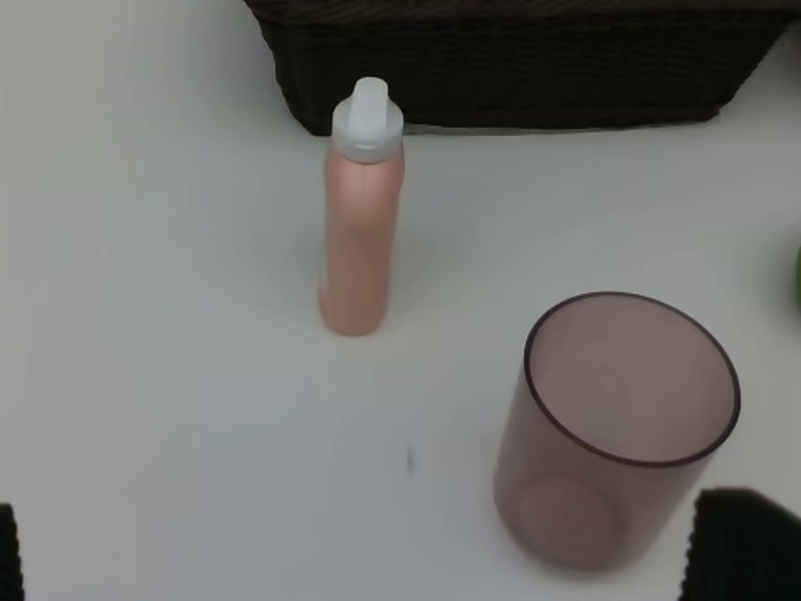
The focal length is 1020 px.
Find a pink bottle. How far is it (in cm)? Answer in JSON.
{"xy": [361, 224], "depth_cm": 41.4}
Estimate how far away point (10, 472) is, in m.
0.420
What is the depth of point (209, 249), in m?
0.502
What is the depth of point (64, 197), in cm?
51.9
